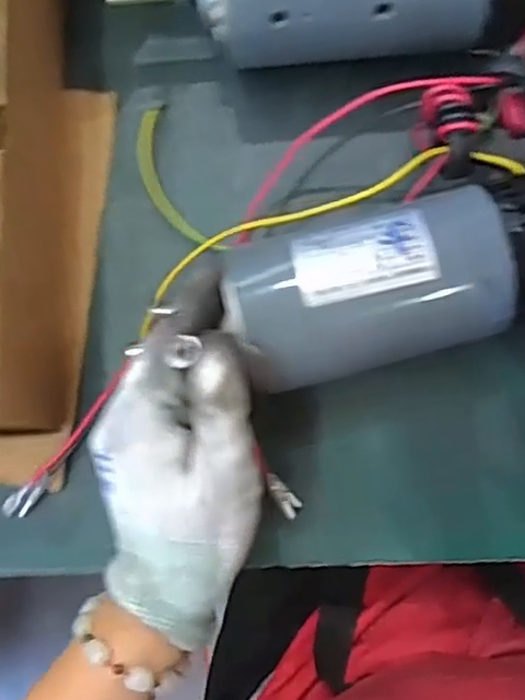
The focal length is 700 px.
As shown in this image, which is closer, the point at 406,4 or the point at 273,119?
the point at 406,4

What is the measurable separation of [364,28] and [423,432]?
0.21m

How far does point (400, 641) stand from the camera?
41.2 centimetres

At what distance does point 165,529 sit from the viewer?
27.4cm

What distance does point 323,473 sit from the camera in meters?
0.38

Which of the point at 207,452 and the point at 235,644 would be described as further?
the point at 235,644

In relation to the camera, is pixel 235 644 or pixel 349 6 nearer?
pixel 349 6

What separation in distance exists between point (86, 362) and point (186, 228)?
93 mm

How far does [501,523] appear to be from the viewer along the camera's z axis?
0.37 m

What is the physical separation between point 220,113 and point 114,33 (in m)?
0.08

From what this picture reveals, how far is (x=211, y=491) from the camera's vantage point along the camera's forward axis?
27.5 cm

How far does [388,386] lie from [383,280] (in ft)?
0.28

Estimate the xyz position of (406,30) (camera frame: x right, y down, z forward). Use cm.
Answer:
(7.1, -15.7, 35.7)

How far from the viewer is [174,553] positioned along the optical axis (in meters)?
0.28

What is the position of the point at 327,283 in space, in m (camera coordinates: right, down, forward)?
(0.030, -0.029, 0.318)

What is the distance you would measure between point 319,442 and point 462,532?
9.2cm

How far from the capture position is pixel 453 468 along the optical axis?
0.38m

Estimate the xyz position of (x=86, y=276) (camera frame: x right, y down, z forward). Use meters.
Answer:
(-0.097, -0.040, 0.402)

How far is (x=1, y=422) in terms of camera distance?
1.007 feet

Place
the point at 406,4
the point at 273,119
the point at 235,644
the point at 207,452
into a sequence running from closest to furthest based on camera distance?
the point at 207,452 < the point at 406,4 < the point at 273,119 < the point at 235,644

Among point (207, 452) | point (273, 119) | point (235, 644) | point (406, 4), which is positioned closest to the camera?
point (207, 452)

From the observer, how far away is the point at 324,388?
1.261ft

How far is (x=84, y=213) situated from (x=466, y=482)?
258mm
